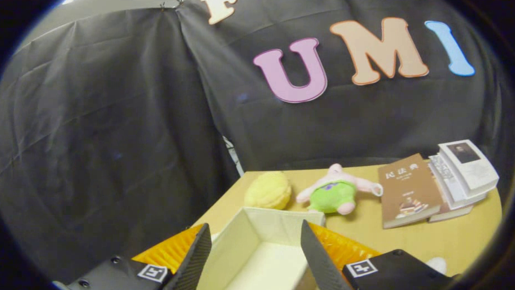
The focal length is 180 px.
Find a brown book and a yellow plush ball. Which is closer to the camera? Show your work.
Brown book: at (407, 190), depth: about 37.2 cm
Yellow plush ball: at (268, 190), depth: about 58.4 cm
Comparison: 37.2 < 58.4
Closer: brown book
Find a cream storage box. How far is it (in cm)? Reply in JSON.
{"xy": [236, 242], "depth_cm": 37.1}
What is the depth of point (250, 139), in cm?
99.7
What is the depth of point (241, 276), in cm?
35.9
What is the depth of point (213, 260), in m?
0.306
